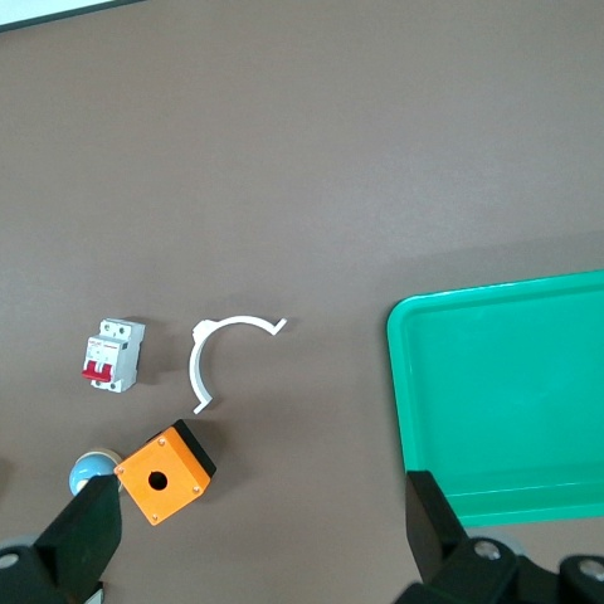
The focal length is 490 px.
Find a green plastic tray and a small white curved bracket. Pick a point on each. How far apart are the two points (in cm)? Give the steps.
Green plastic tray: pixel (545, 390), depth ~ 54.6 cm
Small white curved bracket: pixel (206, 327), depth ~ 56.6 cm
Difference across the image ~ 39.1 cm
Depth difference = 56.6 - 54.6 = 2.0 cm
Straight-line distance = sqrt(difference across the image**2 + depth difference**2) = sqrt(39.1**2 + 2.0**2) = 39.2 cm
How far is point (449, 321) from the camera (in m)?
0.550
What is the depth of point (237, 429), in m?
0.587
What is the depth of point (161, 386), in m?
0.593
